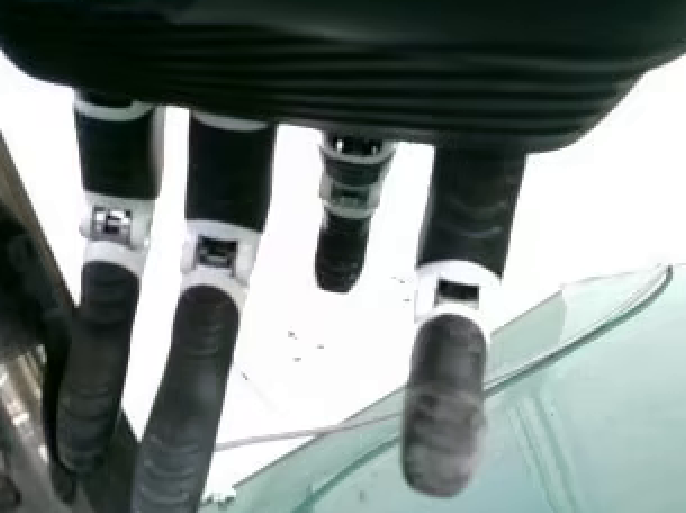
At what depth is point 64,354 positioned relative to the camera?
14.2 cm

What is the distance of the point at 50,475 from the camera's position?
137mm

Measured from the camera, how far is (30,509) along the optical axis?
0.134 meters

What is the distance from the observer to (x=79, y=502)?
0.138 m
